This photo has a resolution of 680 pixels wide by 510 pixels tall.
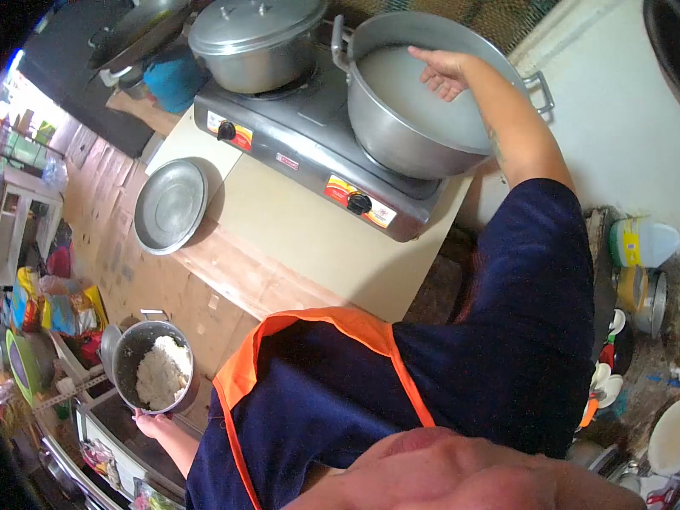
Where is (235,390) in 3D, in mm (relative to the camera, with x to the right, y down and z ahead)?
(-122, 152, 252)

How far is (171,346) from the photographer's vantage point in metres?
0.639

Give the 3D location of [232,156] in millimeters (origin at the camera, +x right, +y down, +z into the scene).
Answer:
(-298, -269, 639)

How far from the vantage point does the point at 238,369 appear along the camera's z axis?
0.274 m

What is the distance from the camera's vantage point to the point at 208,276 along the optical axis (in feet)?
2.055

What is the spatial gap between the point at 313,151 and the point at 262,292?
358 millimetres

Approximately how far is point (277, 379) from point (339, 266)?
1.304 feet

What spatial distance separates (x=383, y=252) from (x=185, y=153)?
2.065 feet

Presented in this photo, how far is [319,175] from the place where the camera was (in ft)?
1.901

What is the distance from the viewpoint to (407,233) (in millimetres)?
592

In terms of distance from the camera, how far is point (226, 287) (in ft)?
2.042

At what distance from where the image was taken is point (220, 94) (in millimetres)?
543

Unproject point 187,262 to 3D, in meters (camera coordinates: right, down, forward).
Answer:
(-0.420, 0.017, 0.635)

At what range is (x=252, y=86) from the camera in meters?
0.474

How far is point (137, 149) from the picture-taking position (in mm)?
1146

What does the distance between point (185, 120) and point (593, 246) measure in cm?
124.9
